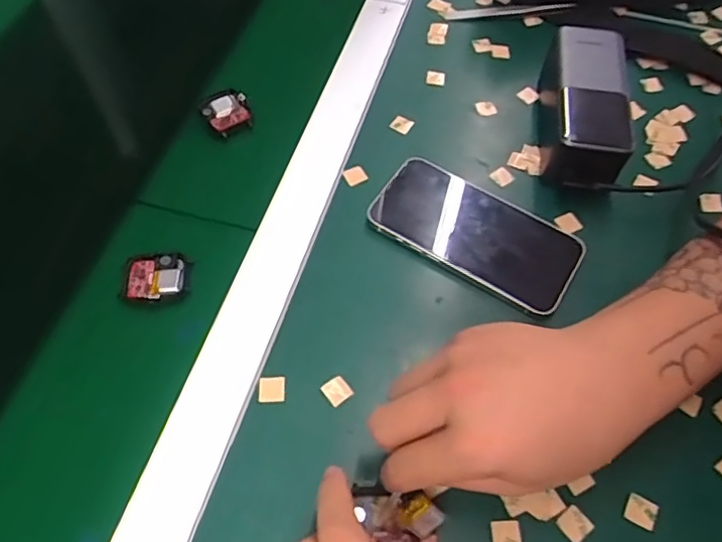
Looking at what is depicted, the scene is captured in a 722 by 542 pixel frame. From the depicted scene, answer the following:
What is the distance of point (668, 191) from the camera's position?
1.407ft

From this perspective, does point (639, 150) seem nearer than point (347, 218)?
No

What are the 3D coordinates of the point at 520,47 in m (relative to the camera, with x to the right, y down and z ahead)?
(0.146, -0.205, 0.532)

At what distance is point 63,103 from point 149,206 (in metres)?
0.583

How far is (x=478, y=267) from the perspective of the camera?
40.0cm

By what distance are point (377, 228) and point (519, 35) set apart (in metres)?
0.266

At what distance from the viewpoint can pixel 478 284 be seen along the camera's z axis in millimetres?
397

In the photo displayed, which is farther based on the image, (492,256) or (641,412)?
(492,256)

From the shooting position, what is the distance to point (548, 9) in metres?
0.546

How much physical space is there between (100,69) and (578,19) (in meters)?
0.656

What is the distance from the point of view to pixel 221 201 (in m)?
0.437

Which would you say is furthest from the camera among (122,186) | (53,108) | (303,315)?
(122,186)

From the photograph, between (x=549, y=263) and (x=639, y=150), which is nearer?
(x=549, y=263)

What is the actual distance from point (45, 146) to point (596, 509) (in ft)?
3.050

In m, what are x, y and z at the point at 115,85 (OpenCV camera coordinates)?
(-0.368, -0.279, 0.869)

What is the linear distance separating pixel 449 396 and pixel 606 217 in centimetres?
24.2

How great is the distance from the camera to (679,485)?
1.115ft

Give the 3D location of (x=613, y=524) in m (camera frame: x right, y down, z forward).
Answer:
(0.142, 0.143, 0.326)

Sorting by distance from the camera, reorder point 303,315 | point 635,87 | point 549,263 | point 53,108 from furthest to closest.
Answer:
point 53,108 → point 635,87 → point 303,315 → point 549,263

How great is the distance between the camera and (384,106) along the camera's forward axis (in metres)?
0.483

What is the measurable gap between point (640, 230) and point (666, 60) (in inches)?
7.44

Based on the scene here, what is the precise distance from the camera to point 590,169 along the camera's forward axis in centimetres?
43.6

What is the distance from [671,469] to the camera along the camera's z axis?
0.345 metres
